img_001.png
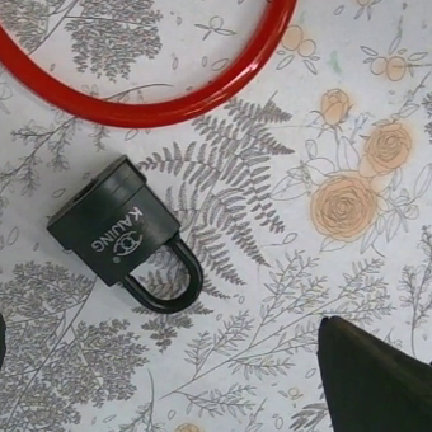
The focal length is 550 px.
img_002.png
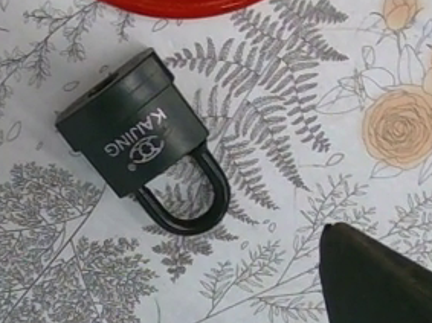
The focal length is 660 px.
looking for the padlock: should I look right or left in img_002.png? Left
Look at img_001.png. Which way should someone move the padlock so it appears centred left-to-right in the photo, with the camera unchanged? Right
